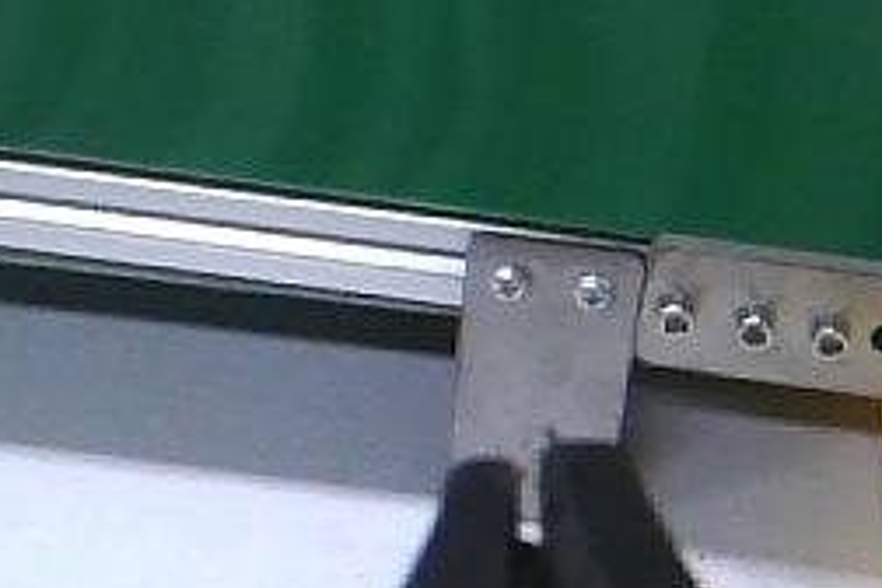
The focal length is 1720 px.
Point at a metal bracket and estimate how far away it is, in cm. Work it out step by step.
Position in the image: (551, 306)
Edges: (461, 353), (628, 374)
Size in the image = sqrt((628 - 461)^2 + (374 - 353)^2) = 168 px
True size: about 3.2 cm
Distance from the camera = focal length * true size / size in the image = 1720 * 3.2 / 168 = 32.8 cm
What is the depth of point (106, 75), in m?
0.349
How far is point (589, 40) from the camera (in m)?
0.381
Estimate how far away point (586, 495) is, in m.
0.104
